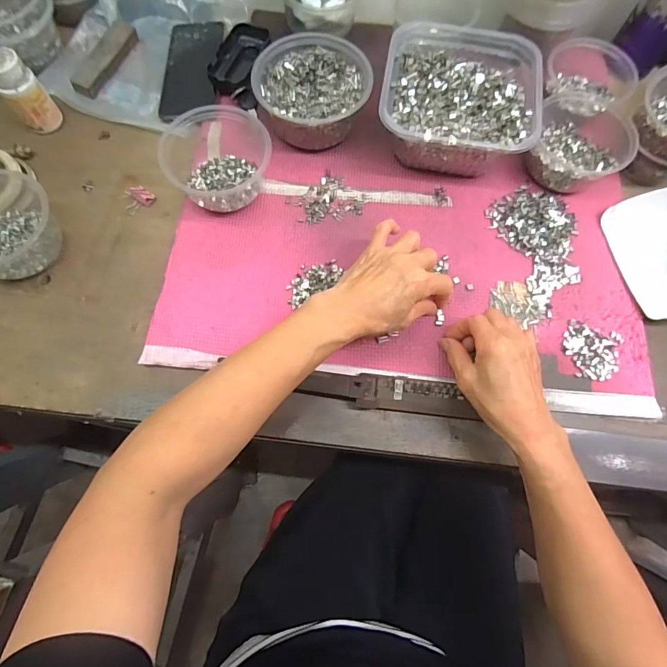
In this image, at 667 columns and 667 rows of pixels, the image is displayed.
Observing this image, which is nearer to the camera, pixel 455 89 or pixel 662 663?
pixel 662 663

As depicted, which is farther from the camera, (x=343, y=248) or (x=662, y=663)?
(x=343, y=248)

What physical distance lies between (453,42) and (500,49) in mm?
55

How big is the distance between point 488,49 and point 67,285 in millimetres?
560

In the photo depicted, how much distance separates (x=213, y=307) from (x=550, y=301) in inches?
14.38

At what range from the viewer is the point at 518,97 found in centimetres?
46.2

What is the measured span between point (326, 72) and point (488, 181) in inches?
9.38

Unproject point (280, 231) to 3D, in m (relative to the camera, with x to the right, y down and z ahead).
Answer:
(-0.061, -0.117, 0.466)

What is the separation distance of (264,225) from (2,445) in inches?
40.51

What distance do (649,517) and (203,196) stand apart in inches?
45.46

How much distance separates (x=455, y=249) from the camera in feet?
1.518

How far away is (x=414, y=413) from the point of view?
15.89 inches

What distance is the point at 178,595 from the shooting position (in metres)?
0.801

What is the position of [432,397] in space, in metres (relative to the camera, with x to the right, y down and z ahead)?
(0.097, 0.063, 0.399)

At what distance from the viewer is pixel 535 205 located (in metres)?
0.469

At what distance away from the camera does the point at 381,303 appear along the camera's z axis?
0.357m

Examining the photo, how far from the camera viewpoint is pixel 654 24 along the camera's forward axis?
508 mm

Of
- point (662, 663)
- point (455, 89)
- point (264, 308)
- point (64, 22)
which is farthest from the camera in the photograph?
point (64, 22)

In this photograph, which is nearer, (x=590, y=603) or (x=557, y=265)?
(x=590, y=603)

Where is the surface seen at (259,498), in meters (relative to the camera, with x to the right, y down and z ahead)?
(-0.186, 0.415, 1.011)

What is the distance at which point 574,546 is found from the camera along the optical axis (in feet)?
1.036

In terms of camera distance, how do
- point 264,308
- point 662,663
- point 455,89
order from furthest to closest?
1. point 455,89
2. point 264,308
3. point 662,663

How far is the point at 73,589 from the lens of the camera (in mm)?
223
